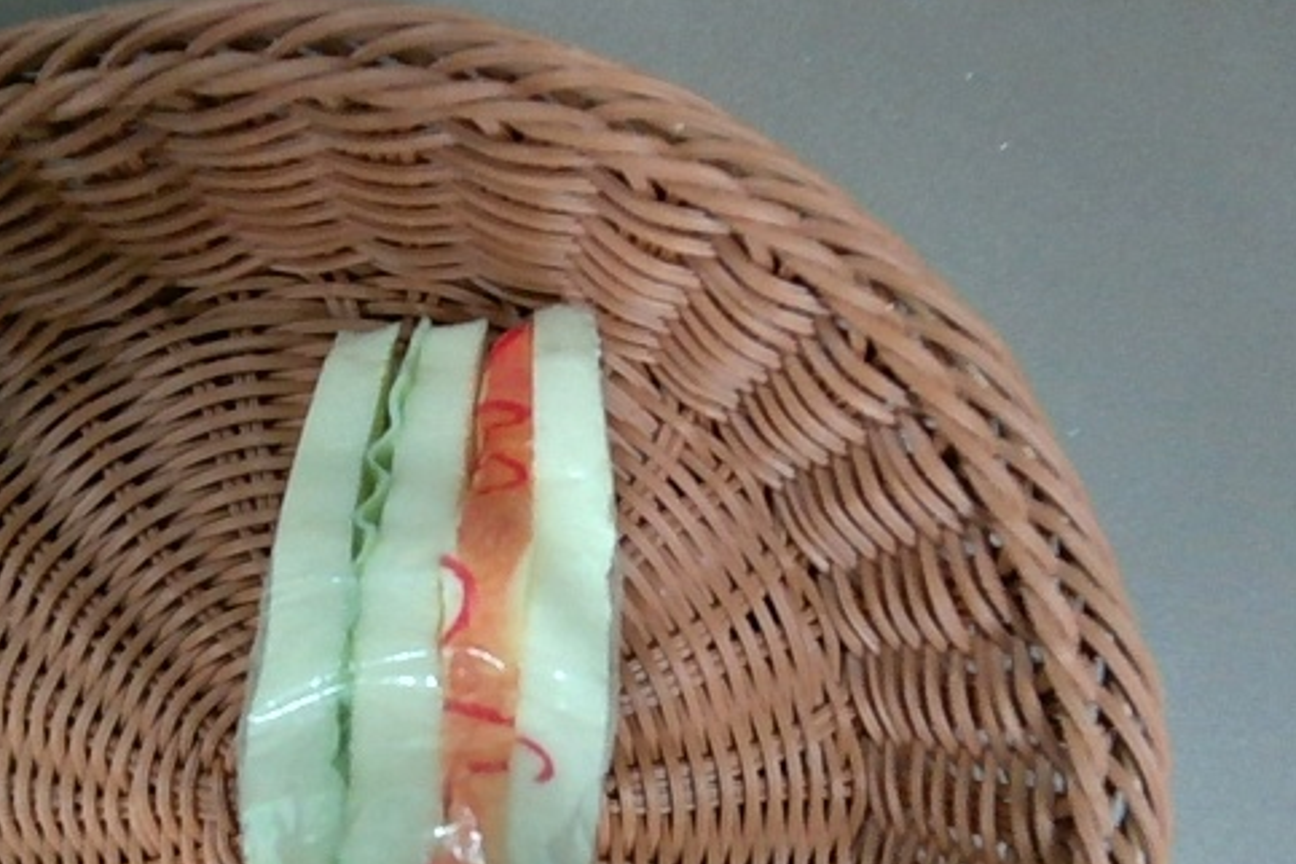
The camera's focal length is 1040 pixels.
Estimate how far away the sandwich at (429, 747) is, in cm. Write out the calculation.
Actual size ≈ 5.0 cm
Endpoints: (242, 744), (610, 751)
Size in pixels = √((610 − 242)² + (751 − 744)²) = 368 px
Depth = focal length × actual size ÷ size in pixels = 1040 × 5.0 ÷ 368 = 14.1 cm
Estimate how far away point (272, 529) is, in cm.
20.7
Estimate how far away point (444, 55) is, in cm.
15.5
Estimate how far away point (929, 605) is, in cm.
18.3
